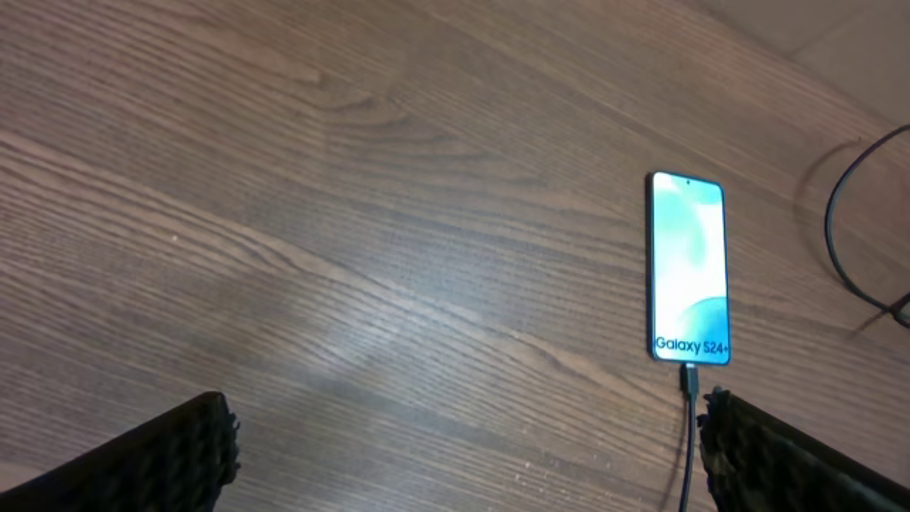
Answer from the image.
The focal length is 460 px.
Which side would I find the phone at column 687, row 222 on relative to my fingers, left or right?
(A) right
(B) left

(A) right

Tell me how far into the scene the phone sits, measured from the camera.
(A) 18.5 cm
(B) 38.8 cm
(C) 26.8 cm

(B) 38.8 cm

